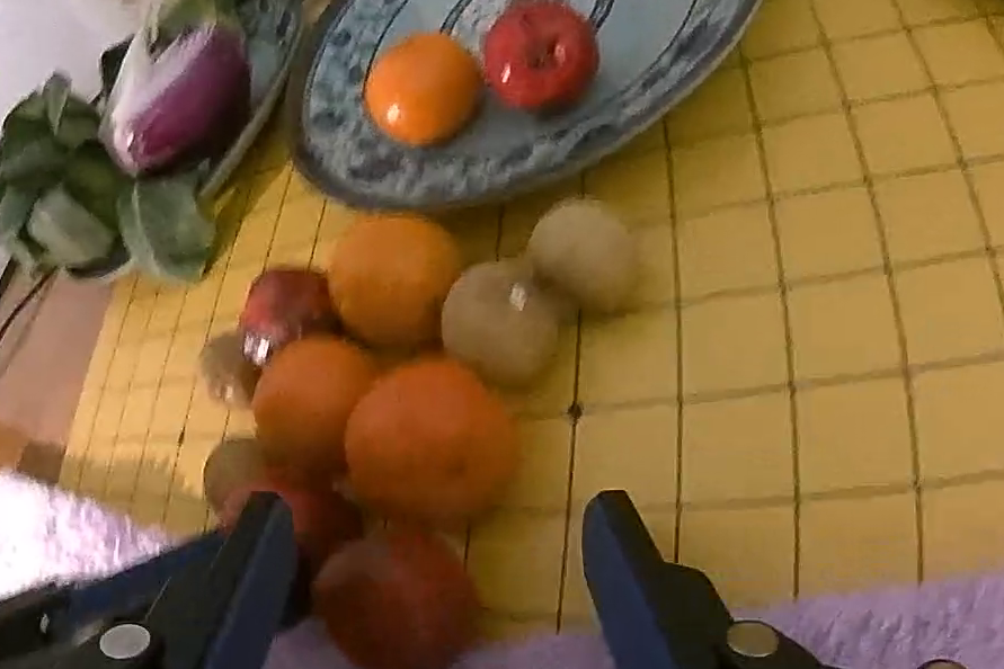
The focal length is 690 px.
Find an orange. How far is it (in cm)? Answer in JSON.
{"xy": [423, 88], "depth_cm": 18.4}
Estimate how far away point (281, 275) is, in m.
0.185
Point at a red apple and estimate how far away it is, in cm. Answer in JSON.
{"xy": [291, 301], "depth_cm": 17.9}
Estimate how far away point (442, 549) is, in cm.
13.3
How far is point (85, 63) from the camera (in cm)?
40.4
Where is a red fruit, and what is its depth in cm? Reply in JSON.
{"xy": [541, 58], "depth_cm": 16.5}
